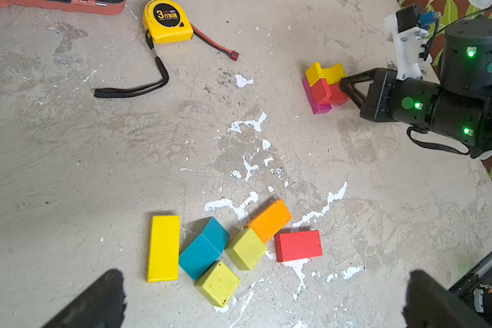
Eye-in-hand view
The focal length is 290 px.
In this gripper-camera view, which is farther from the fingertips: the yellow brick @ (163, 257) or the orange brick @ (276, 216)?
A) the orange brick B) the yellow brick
A

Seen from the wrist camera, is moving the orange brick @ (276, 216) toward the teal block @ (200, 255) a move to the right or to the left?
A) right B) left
B

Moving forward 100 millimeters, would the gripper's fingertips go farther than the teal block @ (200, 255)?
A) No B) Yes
A

